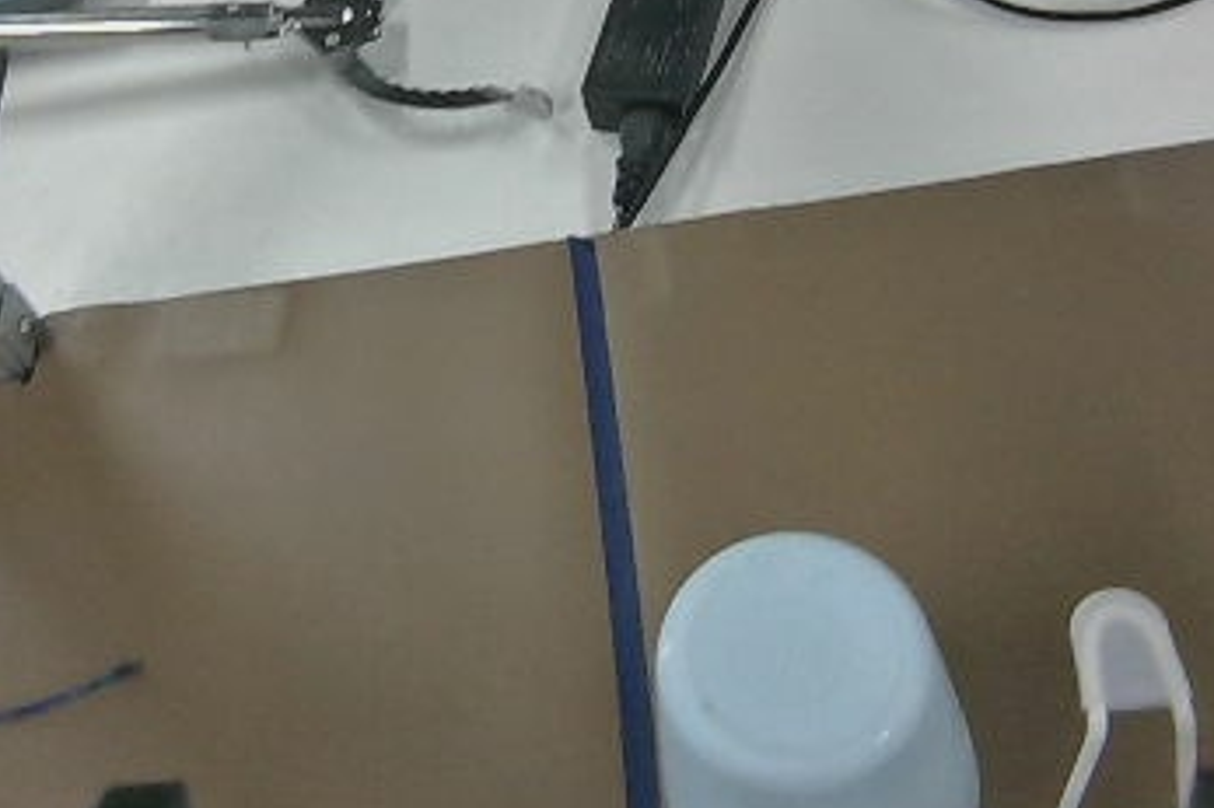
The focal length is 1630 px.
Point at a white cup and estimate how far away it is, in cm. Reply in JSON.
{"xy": [820, 778], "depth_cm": 32.2}
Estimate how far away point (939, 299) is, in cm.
56.6
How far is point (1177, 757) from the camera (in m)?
0.46
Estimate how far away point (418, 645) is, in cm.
52.7
